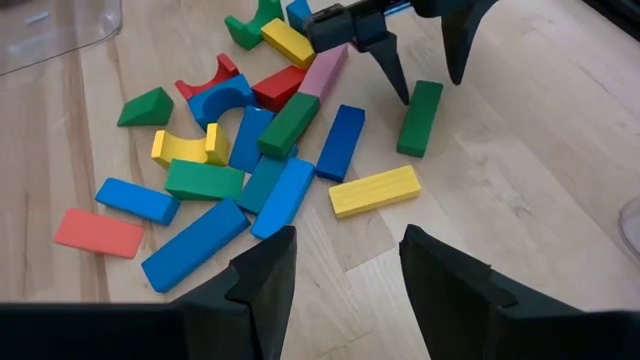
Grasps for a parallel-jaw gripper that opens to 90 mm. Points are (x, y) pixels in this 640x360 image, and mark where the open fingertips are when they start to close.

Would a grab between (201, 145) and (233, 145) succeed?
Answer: Yes

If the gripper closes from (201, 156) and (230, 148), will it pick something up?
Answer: Yes

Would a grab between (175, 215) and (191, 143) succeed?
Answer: Yes

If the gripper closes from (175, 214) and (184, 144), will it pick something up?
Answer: Yes

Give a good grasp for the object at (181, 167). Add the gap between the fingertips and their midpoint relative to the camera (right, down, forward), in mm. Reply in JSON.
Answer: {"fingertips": [[173, 205], [192, 151]], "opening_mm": 54, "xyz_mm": [-124, -3, 289]}

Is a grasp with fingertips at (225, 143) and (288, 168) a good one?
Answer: No

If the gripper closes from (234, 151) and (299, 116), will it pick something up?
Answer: No

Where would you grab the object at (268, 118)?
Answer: [[234, 126], [302, 140]]

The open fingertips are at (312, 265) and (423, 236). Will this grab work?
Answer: No

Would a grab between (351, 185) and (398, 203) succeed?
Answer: No

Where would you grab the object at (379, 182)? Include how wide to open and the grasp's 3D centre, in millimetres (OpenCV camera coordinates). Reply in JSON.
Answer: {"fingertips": [[365, 170], [383, 220]], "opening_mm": 48, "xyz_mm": [43, 11, 273]}

